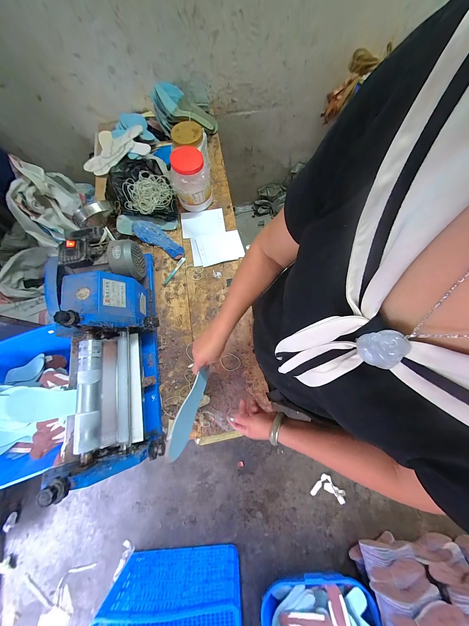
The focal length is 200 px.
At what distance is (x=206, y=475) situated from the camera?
3.886ft

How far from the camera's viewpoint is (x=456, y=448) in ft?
0.468

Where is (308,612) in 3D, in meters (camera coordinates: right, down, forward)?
(0.342, 1.371, 0.945)

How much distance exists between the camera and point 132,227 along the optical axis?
80.5cm

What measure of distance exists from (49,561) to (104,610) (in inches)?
22.07

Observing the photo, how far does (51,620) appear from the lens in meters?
1.047

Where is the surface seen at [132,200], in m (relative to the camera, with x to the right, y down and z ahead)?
(-0.410, -0.456, 0.817)

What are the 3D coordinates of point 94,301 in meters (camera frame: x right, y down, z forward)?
(-0.368, -0.032, 0.535)

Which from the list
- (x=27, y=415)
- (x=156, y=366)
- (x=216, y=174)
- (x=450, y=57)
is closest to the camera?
(x=450, y=57)

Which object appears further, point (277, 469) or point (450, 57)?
point (277, 469)

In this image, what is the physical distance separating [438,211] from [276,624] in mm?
1688

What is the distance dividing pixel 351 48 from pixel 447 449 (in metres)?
1.634

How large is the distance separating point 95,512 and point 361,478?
154.0cm

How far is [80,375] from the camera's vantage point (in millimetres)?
511

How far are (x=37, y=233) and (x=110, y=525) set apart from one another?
1585 millimetres

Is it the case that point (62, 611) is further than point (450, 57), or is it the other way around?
point (62, 611)

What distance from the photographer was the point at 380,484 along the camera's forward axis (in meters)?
0.323

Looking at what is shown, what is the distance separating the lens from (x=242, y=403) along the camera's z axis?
0.525 m

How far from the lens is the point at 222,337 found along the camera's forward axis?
473 mm

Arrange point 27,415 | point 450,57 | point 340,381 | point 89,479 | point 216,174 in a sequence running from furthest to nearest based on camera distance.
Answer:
point 216,174 > point 27,415 > point 89,479 > point 340,381 > point 450,57

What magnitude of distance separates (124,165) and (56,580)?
2096mm

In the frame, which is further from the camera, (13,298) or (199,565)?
(13,298)

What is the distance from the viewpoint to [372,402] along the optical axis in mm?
179
